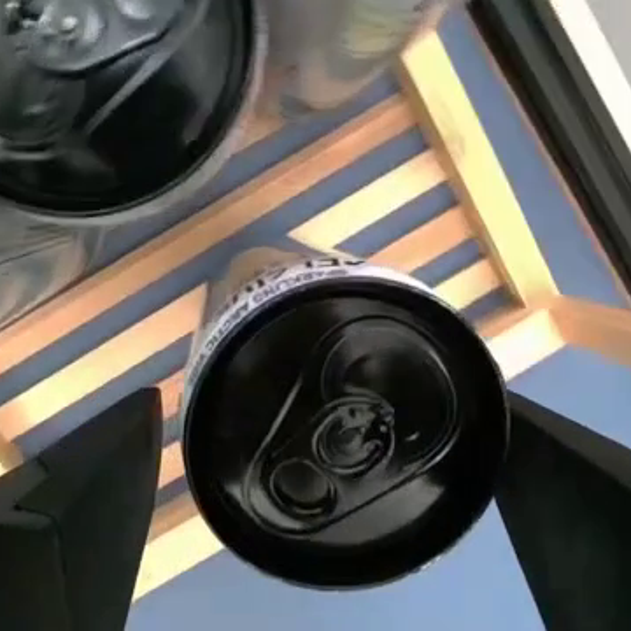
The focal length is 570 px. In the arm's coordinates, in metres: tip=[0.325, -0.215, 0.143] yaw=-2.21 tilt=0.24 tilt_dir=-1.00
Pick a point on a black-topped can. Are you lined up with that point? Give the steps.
Black-topped can: pixel (342, 430)
Where the gripper would land: (330, 416)
Offset right in the image ≈ -0.002 m
Offset up in the image ≈ 0.004 m
Image right, in the arm's axes = (cos(yaw), sin(yaw)) = (cos(-2.21), sin(-2.21)) = (-0.597, -0.803)
Image up, in the arm's axes = (-sin(yaw), cos(yaw)) = (0.803, -0.597)
Move = offset right · image right + offset up · image up = -0.002 · (-0.597, -0.803) + 0.004 · (0.803, -0.597) = (0.004, -0.001) m
Target = tip + move = (0.325, -0.215) + (0.004, -0.001) = (0.329, -0.216) m
Distance to move = √(0.004² + (-0.001)²) = 0.004 m
Lined up (within 0.02 m)? 0.004 < 0.02, so yes
